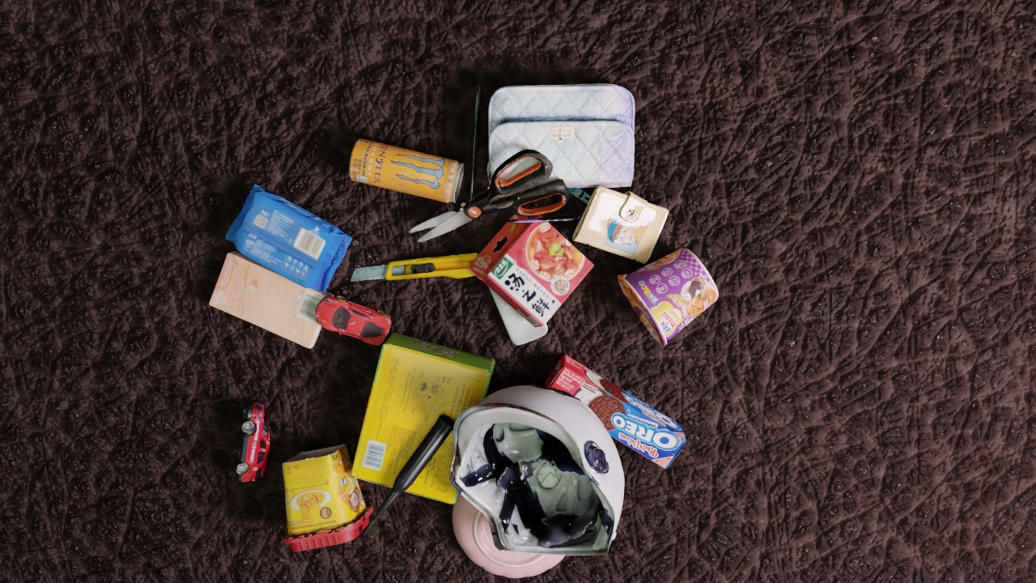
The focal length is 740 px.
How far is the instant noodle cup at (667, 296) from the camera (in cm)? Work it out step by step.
Edge pixels: (622, 274), (666, 345)
Real span parallel to the image plane ~ 11.2 cm
Span in pixels = sqrt((666 - 622)**2 + (345 - 274)**2) = 84 px
Depth = focal length * real span / span in pixels = 740 * 11.2 / 84 = 98.7 cm
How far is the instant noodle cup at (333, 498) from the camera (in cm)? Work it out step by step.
Edge pixels: (330, 446), (330, 546)
Real span parallel to the image plane ~ 14.5 cm
Span in pixels = 546 - 446 = 100 px
Depth = focal length * real span / span in pixels = 740 * 14.5 / 100 = 107.3 cm
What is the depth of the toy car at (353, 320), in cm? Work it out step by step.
Edge pixels: (316, 308), (389, 332)
Real span parallel to the image plane ~ 10.9 cm
Span in pixels = sqrt((389 - 316)**2 + (332 - 308)**2) = 77 px
Depth = focal length * real span / span in pixels = 740 * 10.9 / 77 = 104.8 cm
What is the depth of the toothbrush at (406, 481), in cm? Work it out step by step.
Edge pixels: (449, 417), (364, 537)
Real span parallel to the image plane ~ 20.4 cm
Span in pixels = sqrt((449 - 364)**2 + (537 - 417)**2) = 147 px
Depth = focal length * real span / span in pixels = 740 * 20.4 / 147 = 102.7 cm
